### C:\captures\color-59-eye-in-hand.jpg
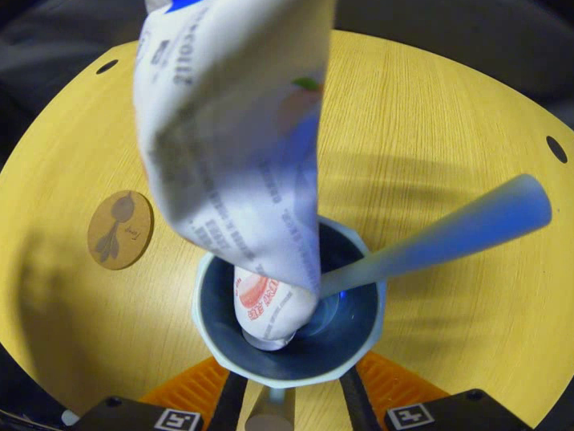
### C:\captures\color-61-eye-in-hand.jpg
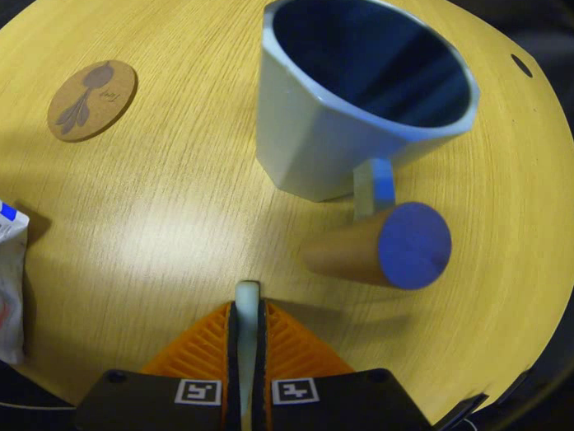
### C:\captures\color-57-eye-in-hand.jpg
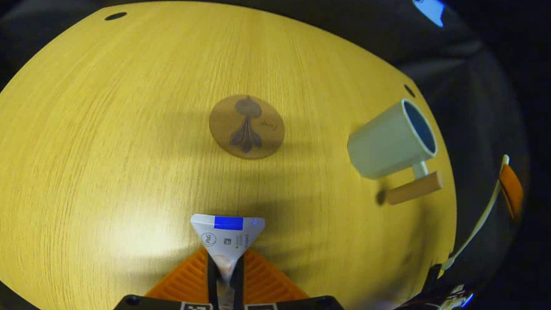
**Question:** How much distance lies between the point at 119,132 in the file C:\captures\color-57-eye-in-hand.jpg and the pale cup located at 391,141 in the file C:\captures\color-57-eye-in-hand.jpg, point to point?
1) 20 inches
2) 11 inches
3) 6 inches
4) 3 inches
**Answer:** 2) 11 inches

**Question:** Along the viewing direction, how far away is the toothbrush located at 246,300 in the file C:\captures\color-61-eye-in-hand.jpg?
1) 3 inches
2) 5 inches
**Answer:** 2) 5 inches

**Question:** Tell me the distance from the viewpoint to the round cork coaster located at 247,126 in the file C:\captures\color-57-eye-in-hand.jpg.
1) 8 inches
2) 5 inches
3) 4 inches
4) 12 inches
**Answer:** 1) 8 inches

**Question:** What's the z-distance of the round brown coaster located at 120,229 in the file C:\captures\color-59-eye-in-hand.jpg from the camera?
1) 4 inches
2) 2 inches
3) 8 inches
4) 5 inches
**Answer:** 3) 8 inches

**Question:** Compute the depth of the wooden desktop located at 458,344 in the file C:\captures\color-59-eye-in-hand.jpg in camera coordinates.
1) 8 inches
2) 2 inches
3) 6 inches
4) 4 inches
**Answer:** 3) 6 inches

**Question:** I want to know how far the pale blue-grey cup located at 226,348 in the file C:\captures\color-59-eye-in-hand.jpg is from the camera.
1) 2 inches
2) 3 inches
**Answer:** 2) 3 inches

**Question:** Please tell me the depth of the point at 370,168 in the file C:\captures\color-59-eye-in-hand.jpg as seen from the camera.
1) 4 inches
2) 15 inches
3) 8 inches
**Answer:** 3) 8 inches

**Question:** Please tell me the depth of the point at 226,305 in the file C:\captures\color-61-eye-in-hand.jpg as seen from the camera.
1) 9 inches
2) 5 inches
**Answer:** 2) 5 inches

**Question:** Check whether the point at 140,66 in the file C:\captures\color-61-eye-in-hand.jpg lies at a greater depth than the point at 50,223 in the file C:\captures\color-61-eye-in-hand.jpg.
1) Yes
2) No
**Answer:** 1) Yes

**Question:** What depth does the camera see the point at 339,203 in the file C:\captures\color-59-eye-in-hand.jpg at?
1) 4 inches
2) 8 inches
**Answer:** 2) 8 inches

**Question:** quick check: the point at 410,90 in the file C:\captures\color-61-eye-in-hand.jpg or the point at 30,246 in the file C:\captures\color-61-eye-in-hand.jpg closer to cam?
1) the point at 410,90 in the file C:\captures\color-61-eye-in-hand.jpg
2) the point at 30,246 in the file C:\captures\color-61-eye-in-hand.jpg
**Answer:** 1) the point at 410,90 in the file C:\captures\color-61-eye-in-hand.jpg

